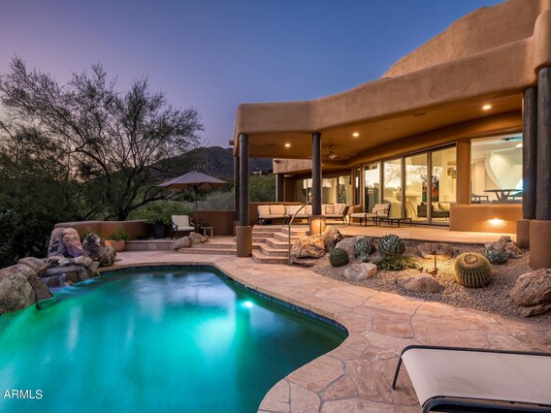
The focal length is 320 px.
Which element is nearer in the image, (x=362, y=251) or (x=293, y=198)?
(x=362, y=251)

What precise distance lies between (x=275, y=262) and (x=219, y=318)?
302 centimetres

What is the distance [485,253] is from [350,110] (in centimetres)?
423

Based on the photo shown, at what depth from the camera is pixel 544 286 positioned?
386 centimetres

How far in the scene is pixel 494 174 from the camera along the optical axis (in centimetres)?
830

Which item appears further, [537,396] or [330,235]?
[330,235]

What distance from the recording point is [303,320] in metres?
4.56

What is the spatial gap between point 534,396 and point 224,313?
4.43 m

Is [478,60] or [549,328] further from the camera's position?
[478,60]

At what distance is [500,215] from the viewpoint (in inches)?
300

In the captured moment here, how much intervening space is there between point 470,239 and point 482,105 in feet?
9.67

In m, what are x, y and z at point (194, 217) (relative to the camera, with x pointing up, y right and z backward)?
(-0.44, -3.18, -12.58)

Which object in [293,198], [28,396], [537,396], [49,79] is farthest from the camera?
[293,198]

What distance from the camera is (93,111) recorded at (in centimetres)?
1405

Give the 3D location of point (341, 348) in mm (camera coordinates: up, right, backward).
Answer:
(-1405, 659, -3121)

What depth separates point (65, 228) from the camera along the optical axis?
9041 millimetres

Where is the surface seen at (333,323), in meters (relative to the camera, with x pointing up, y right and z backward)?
(-1.53, 0.76, -4.14)

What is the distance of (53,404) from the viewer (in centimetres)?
310

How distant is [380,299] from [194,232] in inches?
337

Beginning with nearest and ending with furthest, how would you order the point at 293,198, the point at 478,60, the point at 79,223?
1. the point at 478,60
2. the point at 79,223
3. the point at 293,198

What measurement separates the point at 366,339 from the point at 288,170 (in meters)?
15.0

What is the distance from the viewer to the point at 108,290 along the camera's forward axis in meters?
6.95

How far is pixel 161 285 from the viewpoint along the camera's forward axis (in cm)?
730
